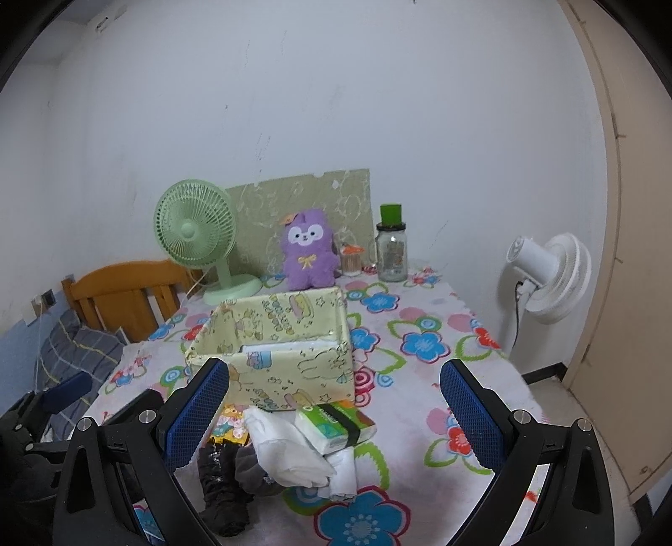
**Question:** Give me the range from the camera to point (453, 267). I need it in metres.
**Answer:** 0.757 meters

**Question:** How far is point (453, 267) from point (217, 295), in metres?
**Answer:** 0.699 meters

**Question:** How much distance separates the camera from point (215, 329), in metres?
**Answer:** 0.347 meters

**Question:** Let me check the distance from point (259, 468) to point (188, 127). I need it in metres.
**Answer:** 0.860 meters

**Question:** Could you tell me how far apart point (388, 82) and point (351, 180) really are, in metres?
**Answer:** 0.322 meters

